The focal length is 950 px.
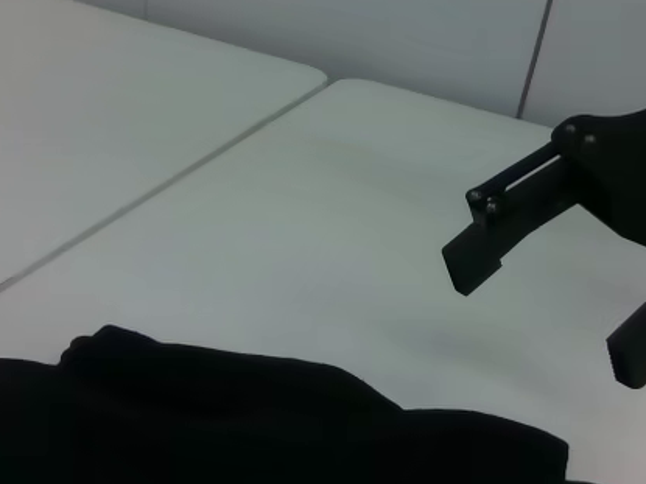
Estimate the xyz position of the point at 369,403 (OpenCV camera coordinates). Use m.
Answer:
(0.019, 0.068, 0.404)

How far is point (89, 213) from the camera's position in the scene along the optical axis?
54.6 centimetres

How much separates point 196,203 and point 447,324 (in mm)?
178

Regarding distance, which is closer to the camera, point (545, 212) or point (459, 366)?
point (545, 212)

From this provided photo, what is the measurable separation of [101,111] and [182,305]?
0.839 ft

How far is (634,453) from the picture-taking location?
0.44 metres

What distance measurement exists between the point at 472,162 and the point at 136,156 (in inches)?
9.98

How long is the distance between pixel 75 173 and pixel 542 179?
32.5 centimetres

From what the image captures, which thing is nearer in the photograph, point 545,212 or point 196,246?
point 545,212

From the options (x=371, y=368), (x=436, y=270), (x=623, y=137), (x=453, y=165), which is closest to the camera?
(x=623, y=137)

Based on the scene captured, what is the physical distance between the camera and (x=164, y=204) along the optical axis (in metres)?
0.58

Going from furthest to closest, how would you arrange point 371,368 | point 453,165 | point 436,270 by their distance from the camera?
point 453,165
point 436,270
point 371,368

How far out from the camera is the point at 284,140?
70.1cm

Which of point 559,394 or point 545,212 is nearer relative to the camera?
point 545,212

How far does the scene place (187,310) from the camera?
47.9cm

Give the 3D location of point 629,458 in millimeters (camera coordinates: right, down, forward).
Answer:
(135, 95, 436)

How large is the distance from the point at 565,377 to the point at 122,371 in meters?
0.22

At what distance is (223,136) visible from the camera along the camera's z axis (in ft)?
2.25

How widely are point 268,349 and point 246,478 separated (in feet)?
0.37

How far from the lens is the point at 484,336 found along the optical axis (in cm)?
50.6

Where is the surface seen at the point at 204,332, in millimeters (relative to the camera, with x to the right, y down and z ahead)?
(-58, 44, 465)

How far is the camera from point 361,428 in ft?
1.25

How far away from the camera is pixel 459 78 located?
0.84 metres
